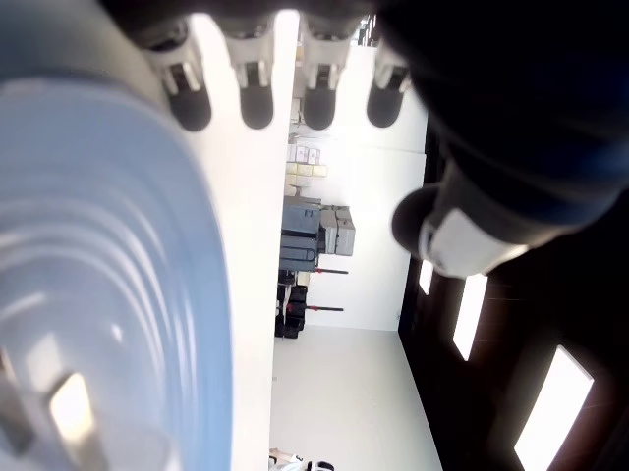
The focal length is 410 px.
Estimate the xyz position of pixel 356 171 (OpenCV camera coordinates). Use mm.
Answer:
(474, -720, 4411)

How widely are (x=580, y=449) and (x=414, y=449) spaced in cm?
154.8

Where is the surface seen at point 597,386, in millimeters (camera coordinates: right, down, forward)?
(1723, 899, 1827)

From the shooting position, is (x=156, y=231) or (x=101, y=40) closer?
(x=101, y=40)

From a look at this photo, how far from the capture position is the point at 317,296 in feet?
15.68

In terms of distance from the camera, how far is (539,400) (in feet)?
6.87

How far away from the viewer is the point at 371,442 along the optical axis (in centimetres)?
313.0

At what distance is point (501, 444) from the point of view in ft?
8.13

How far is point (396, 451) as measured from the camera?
3.02m

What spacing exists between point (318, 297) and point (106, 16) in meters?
4.78

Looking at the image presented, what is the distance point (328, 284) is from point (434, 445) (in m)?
2.25

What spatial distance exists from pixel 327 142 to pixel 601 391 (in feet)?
11.79

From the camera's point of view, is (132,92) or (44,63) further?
(132,92)

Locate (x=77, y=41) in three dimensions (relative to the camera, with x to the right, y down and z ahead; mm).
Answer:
(-47, -39, 63)

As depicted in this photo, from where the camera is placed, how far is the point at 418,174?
14.302 feet

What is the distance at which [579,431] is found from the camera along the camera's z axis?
185.6 cm

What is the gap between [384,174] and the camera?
439.4 cm

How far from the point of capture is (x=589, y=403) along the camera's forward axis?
1.82m

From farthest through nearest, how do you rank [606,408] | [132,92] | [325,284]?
[325,284], [606,408], [132,92]

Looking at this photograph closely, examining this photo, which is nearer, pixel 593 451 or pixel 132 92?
pixel 132 92

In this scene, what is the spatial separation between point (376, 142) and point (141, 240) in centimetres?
438.6

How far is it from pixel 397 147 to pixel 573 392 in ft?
10.33

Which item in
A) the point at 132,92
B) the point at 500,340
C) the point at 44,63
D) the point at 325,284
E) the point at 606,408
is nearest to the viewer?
the point at 44,63
